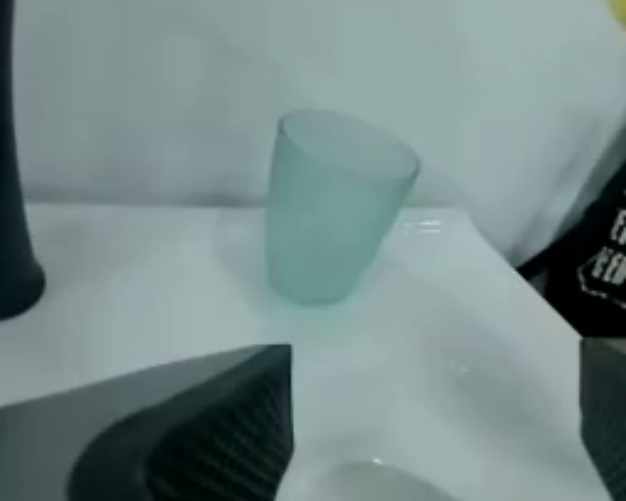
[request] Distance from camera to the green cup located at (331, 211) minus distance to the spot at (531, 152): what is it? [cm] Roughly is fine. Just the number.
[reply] -16
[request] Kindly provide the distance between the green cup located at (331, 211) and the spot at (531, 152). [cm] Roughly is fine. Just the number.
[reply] 29
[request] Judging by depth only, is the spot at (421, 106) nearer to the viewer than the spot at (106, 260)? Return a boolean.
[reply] False
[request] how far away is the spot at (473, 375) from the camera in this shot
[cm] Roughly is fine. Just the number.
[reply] 22
